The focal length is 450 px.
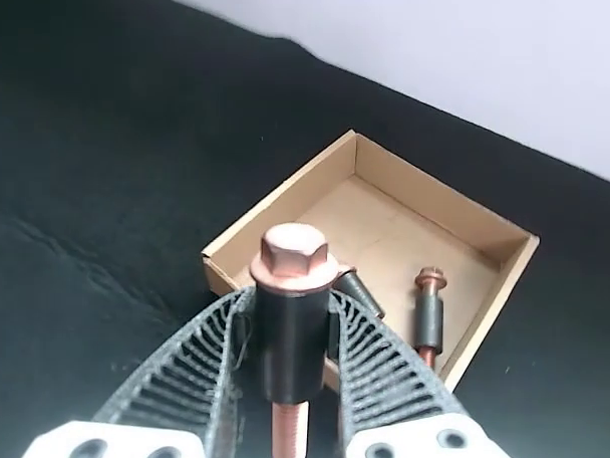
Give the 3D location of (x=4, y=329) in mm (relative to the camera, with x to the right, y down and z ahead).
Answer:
(-183, 61, 278)

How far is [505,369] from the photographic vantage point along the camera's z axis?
0.943 feet

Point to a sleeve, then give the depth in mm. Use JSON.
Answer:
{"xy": [287, 338], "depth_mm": 119}

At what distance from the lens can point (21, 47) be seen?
1.469 ft

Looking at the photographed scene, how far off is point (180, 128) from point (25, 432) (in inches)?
9.85

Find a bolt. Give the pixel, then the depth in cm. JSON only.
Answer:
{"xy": [292, 252], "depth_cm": 11.3}

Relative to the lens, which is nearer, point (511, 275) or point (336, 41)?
point (511, 275)

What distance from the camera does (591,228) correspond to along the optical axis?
36.0 cm

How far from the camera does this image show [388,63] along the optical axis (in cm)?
42.3

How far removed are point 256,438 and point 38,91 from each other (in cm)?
35.7

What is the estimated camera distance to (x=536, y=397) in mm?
277

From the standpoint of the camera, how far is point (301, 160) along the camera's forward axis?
37.9cm

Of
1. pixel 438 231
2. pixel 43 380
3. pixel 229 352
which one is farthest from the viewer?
pixel 438 231

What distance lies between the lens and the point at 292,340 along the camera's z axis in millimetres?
120

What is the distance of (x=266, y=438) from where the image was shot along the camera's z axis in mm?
257

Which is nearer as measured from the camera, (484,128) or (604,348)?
(604,348)

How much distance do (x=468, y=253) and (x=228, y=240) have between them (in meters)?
0.173

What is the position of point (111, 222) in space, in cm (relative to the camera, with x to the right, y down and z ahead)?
(-14.0, -0.5, 33.0)

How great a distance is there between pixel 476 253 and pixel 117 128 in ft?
1.010
